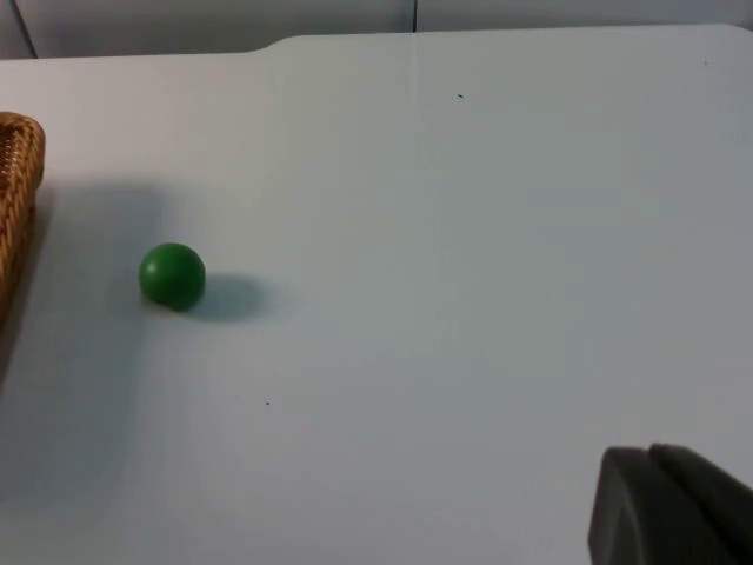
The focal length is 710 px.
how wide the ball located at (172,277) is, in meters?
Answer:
It's about 0.041m across.
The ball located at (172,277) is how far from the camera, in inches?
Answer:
About 18.2in.
